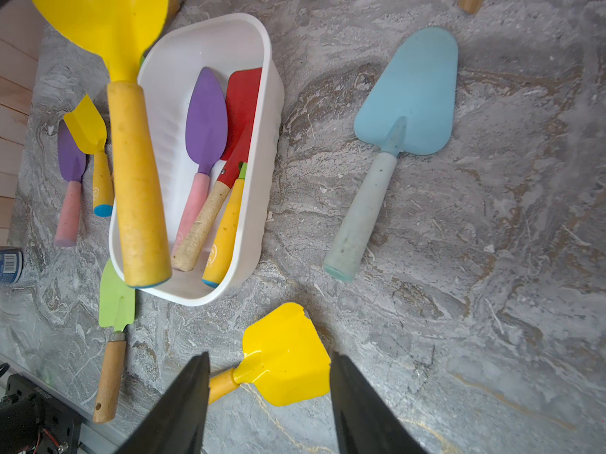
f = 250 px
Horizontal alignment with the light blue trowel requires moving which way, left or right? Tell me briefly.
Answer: I'm going with right.
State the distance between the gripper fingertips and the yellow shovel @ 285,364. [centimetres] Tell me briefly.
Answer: About 15.6 cm straight-line.
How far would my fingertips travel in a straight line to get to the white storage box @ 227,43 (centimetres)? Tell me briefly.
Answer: That's about 29.9 cm.
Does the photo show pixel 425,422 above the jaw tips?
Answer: No.
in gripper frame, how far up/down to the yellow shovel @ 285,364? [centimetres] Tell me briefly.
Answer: The gripper should go 12.5 cm down.
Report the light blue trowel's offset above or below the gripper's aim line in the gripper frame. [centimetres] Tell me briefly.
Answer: 6.5 cm up.
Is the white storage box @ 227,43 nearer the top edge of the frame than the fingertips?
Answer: Yes.
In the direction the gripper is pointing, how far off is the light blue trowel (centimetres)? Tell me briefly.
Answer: 16.8 cm in the pointing direction.
